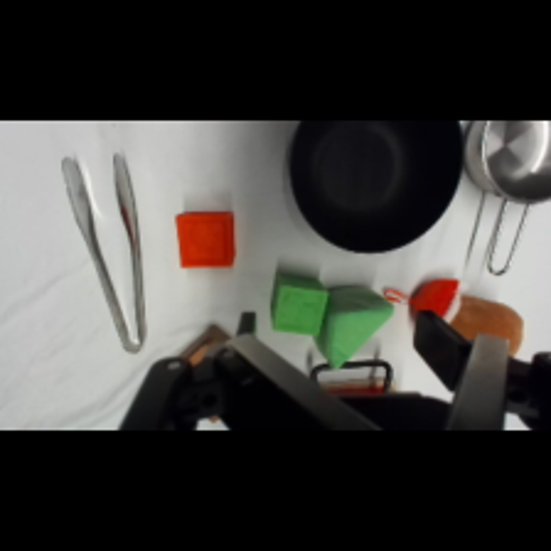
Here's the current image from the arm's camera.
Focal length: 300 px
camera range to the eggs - no eggs in this image
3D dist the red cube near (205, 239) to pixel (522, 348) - 483 millimeters
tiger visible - no
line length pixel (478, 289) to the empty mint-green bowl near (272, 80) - not in the image
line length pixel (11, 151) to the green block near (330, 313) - 392 millimeters
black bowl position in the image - (375, 183)
